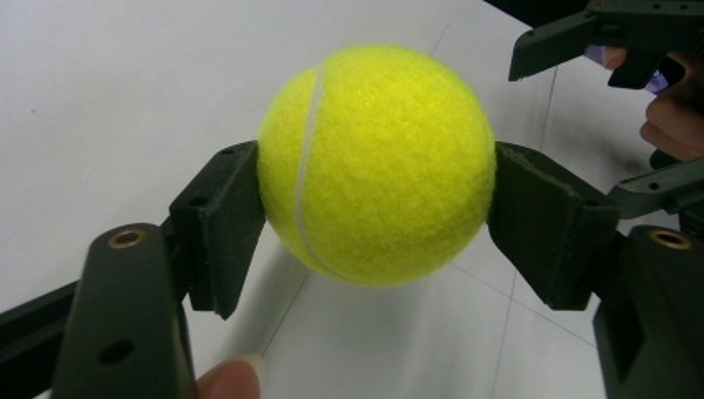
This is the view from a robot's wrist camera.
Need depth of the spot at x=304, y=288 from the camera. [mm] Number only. 149
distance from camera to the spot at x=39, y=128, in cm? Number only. 14.7
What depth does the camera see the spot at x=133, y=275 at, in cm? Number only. 6.3
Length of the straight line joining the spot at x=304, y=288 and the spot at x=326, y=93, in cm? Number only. 8.9
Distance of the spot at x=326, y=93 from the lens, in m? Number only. 0.087
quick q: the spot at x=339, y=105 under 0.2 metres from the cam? yes
